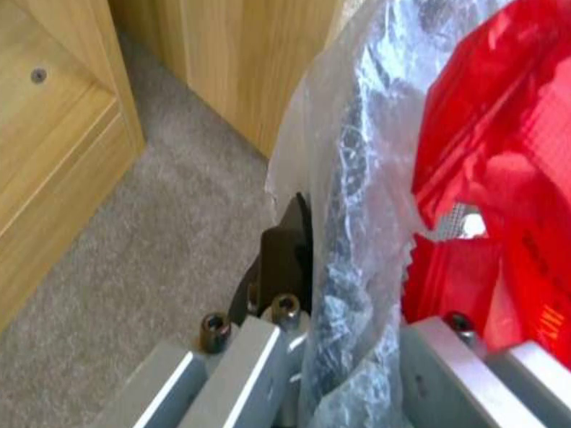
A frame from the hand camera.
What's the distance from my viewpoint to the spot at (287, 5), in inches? It's roughly 11.9 in from the lens.
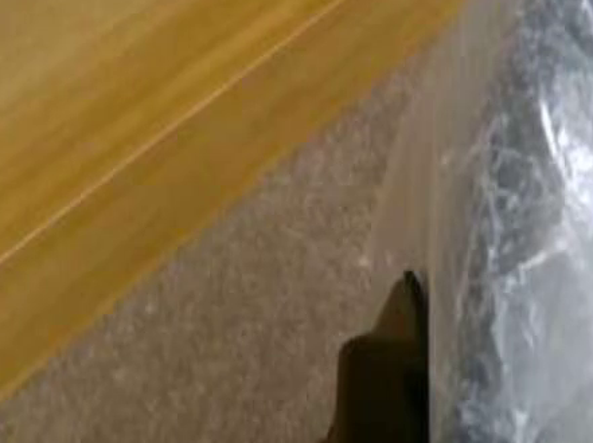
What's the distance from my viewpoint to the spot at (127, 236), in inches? It's roughly 15.5 in from the lens.
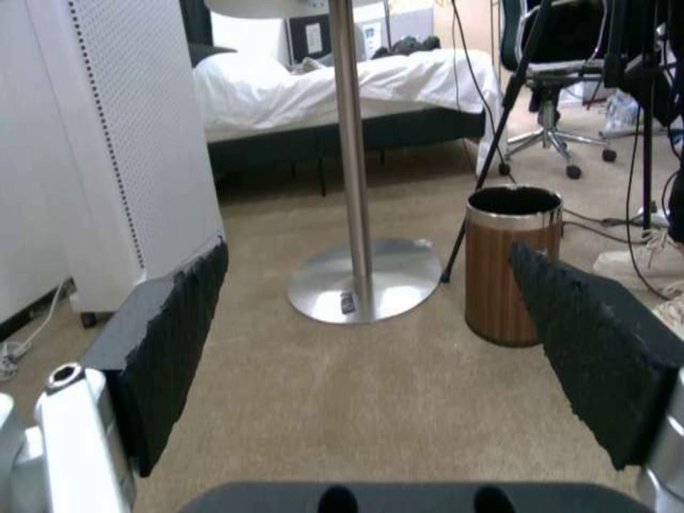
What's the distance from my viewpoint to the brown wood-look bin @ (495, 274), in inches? It's roughly 32.8 in from the lens.
